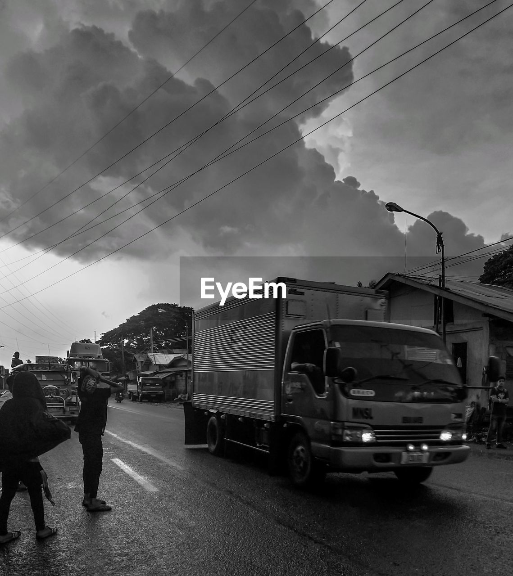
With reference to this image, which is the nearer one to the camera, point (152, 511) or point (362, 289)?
point (152, 511)

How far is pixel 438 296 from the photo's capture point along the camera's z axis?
20.5 m

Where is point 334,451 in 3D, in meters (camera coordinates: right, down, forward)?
(0.91, 1.90, 6.38)

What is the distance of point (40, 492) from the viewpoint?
16.8 ft

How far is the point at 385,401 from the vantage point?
6492 millimetres

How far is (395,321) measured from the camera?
23.4 meters

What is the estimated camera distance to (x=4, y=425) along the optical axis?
508 centimetres

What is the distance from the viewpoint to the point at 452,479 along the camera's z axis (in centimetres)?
840

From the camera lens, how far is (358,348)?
23.0ft

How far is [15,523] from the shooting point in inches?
224

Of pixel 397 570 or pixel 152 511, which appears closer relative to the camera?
pixel 397 570

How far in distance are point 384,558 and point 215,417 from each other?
21.8 feet

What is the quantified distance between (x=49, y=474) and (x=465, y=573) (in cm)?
673

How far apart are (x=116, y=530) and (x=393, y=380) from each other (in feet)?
11.7

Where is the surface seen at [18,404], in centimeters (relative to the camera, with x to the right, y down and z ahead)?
(-227, 111, 521)

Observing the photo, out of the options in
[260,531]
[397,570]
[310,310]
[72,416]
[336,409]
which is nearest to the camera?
[397,570]

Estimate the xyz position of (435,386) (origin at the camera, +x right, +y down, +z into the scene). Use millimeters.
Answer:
(2240, 1239, 6852)

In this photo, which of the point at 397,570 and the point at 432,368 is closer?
the point at 397,570

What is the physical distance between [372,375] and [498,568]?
8.85 ft

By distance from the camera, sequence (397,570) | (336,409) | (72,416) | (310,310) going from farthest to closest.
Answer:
1. (72,416)
2. (310,310)
3. (336,409)
4. (397,570)

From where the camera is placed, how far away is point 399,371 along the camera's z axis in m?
6.85

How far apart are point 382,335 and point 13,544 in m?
4.83

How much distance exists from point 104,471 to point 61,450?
340cm
